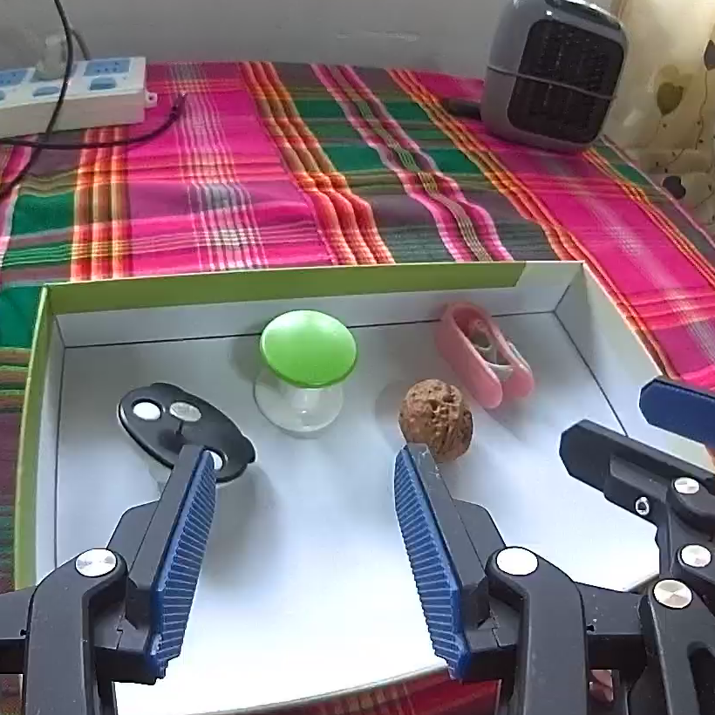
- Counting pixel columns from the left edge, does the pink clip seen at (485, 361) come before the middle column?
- No
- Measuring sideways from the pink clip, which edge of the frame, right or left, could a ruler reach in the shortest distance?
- Right
